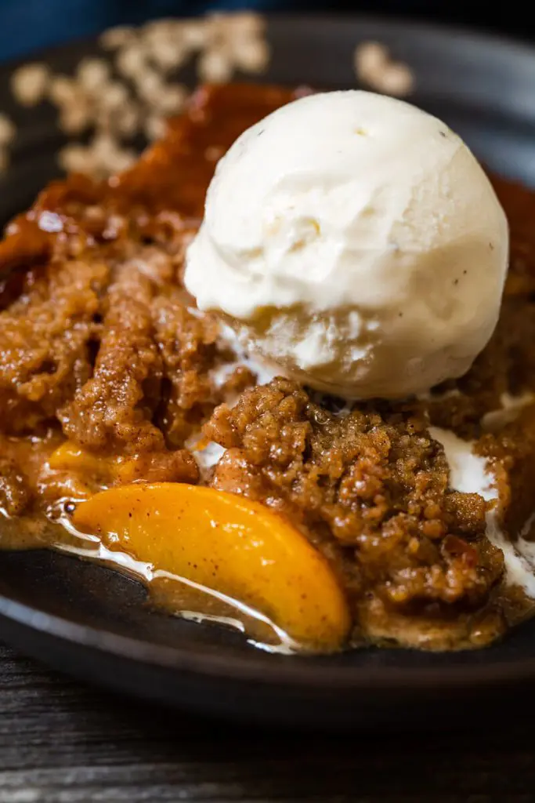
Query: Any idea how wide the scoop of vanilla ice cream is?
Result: 5.3 cm
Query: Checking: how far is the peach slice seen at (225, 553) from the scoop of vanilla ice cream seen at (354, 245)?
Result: 5.7 cm
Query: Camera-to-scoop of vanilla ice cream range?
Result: 21.9 cm
